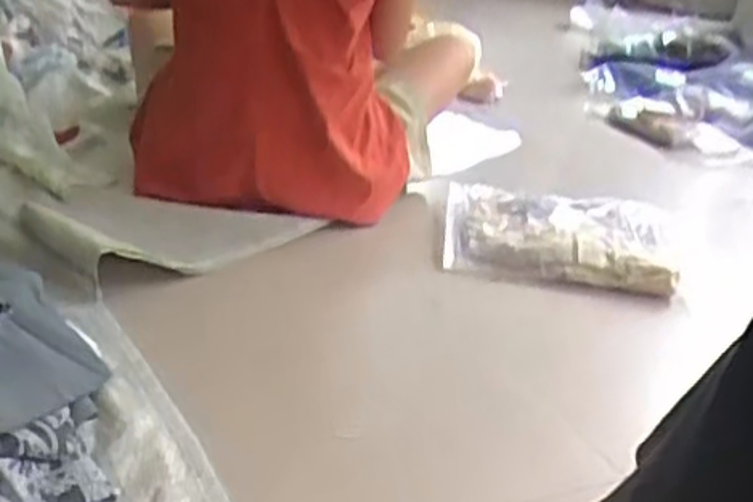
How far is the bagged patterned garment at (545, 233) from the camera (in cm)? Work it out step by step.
Opposite edges: (443, 225), (679, 252)
Physical size ≈ 40.5 cm
Size in pixels = √((679 − 443)² + (252 − 225)²) = 238 px
Focal length ≈ 920 px
Distance = focal length × physical size ÷ size in pixels = 920 × 40.5 ÷ 238 = 156.6 cm
